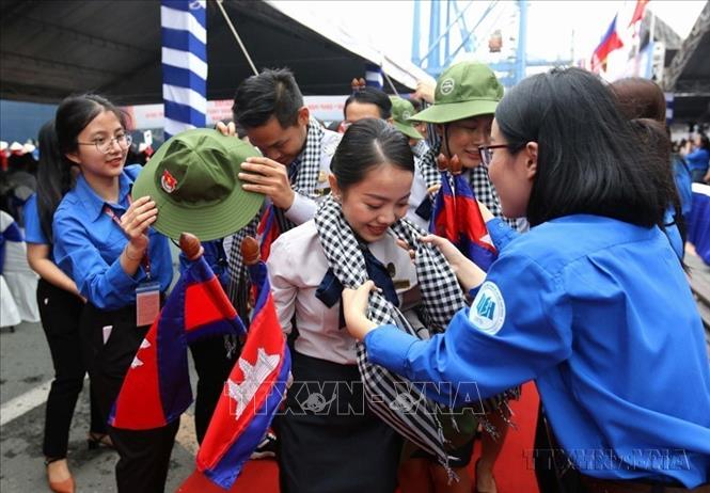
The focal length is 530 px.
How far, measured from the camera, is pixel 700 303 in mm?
4277

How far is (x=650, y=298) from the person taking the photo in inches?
41.2

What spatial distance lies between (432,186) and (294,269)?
28.3 inches

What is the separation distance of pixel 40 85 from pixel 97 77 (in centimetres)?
142

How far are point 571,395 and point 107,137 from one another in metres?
1.89

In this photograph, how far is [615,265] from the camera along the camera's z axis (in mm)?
1033

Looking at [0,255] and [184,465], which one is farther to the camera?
[0,255]

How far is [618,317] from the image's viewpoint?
3.34ft

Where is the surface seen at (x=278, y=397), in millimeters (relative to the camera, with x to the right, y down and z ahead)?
(-210, 413, 1459)

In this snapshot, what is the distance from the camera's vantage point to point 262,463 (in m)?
2.42

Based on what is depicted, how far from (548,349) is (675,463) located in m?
0.36

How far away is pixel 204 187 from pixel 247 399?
2.19 ft

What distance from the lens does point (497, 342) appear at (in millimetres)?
1060

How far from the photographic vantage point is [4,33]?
8.18m

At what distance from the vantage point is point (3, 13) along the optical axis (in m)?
7.79

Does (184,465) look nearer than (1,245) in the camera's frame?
Yes

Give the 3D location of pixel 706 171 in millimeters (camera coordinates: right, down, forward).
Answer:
(7047, -1510, 10695)

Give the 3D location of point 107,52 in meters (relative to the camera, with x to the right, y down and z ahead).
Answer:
(-4.96, -3.88, 10.68)

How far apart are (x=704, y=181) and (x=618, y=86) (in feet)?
31.1

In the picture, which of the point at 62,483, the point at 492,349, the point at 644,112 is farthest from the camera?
the point at 62,483

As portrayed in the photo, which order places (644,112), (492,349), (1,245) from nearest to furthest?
1. (492,349)
2. (644,112)
3. (1,245)

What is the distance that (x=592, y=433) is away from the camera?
1100mm

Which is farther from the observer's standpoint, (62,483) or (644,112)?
(62,483)
